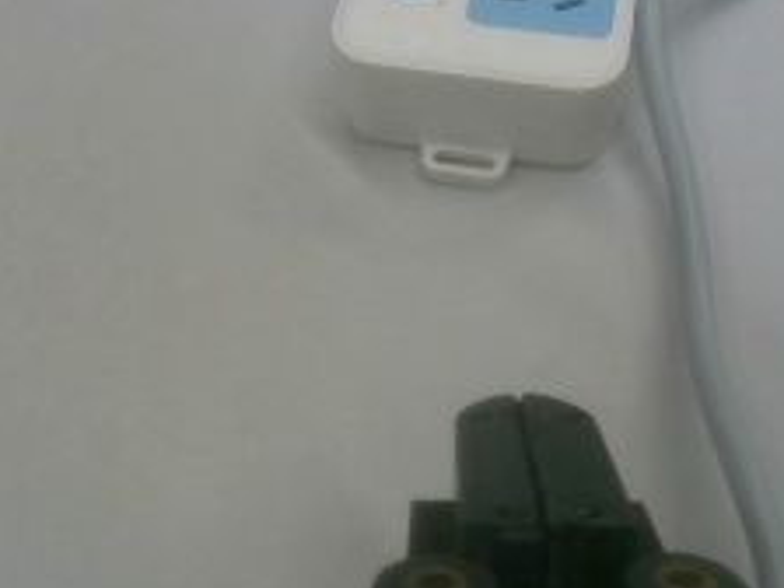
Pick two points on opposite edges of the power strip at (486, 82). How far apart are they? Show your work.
Physical size ≈ 6.8 cm
Opposite edges: (341, 82), (628, 82)
Apparent size = 628 - 341 = 287 px
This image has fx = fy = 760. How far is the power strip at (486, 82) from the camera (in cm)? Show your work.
Depth = focal length · physical size / apparent size = 760 · 6.8 / 287 = 18.0 cm
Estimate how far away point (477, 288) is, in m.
0.185
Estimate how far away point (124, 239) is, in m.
0.191
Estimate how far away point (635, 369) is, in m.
0.177
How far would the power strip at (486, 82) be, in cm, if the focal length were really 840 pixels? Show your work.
Depth = focal length · physical size / apparent size = 840 · 6.8 / 287 = 19.9 cm
